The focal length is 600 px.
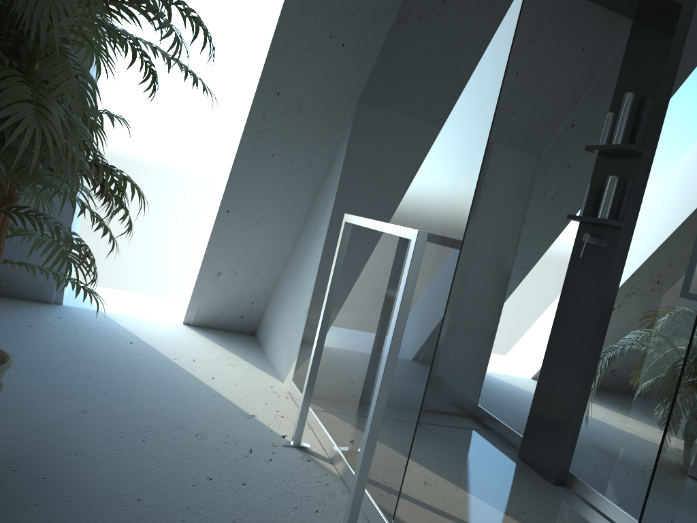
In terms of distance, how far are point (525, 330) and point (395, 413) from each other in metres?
1.33

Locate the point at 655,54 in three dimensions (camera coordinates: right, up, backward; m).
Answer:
(1.20, 0.81, -2.36)

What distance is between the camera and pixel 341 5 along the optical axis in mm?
2399

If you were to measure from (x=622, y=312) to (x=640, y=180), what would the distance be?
517mm

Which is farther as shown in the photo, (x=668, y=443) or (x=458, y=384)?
(x=458, y=384)

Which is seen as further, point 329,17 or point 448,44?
point 329,17

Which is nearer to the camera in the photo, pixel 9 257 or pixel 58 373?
pixel 58 373

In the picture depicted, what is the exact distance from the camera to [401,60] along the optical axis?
228 cm

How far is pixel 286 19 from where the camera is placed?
241 centimetres

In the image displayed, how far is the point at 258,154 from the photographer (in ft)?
9.31

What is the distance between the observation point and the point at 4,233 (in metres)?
1.60

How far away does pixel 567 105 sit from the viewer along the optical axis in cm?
284

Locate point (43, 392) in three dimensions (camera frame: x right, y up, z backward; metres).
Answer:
(-1.08, -0.46, -2.14)

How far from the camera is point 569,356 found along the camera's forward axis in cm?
248

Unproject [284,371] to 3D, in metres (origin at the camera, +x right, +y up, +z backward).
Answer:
(-0.31, -0.54, -2.95)

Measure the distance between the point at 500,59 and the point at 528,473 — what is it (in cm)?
171

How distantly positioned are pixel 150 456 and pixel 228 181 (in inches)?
57.6

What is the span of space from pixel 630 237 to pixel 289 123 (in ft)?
4.99

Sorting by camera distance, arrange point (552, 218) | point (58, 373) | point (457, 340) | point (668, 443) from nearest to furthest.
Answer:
1. point (668, 443)
2. point (58, 373)
3. point (552, 218)
4. point (457, 340)

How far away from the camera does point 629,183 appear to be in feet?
7.73

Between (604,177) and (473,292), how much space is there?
2.79ft

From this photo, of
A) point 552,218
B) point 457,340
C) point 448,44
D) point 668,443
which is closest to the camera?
point 668,443

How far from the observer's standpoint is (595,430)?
2.36m
